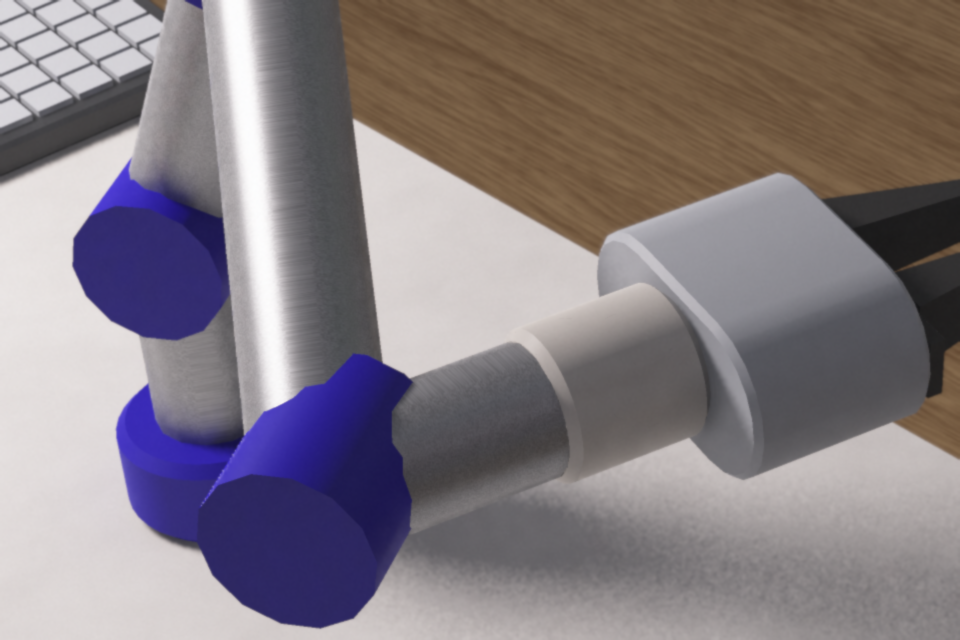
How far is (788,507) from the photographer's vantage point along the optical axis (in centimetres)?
144.6

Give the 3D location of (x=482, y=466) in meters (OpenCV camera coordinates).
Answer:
(0.001, 0.043, 1.201)

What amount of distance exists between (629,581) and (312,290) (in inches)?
9.76

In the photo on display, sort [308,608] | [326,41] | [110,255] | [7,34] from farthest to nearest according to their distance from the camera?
[7,34]
[110,255]
[326,41]
[308,608]

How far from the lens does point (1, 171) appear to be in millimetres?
1683

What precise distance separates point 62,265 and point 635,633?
339 millimetres

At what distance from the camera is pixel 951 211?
4.233ft

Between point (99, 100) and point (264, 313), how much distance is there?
19.57 inches

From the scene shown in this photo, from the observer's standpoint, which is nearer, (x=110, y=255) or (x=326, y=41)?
(x=326, y=41)

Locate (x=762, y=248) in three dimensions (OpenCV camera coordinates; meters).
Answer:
(0.085, -0.021, 1.241)

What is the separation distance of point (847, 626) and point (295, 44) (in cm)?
28.4

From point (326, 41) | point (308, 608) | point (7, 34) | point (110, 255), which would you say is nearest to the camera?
point (308, 608)

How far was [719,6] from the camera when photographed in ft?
11.474

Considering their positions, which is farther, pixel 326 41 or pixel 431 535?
pixel 431 535

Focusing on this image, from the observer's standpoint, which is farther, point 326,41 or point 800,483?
point 800,483

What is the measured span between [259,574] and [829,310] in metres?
0.186

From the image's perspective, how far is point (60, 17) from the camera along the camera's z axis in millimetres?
1753

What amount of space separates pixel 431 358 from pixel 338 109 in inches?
11.34

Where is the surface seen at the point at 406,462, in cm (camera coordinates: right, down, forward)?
(-2.1, 4.1, 119.0)

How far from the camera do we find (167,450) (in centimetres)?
145.7

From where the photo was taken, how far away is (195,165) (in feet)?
4.542

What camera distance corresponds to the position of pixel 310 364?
1.203 metres

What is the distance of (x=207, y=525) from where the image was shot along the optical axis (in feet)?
3.886
